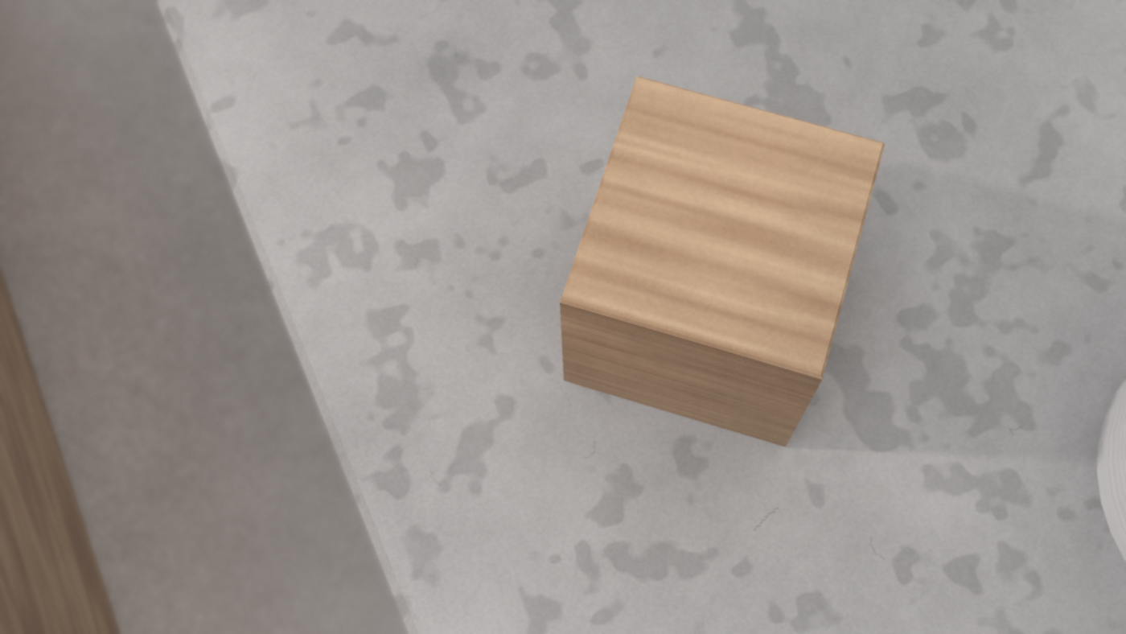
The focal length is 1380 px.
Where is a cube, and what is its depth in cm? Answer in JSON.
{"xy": [716, 260], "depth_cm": 24.0}
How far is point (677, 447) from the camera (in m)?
0.28
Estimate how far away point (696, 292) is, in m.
0.24
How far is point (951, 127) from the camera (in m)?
0.30
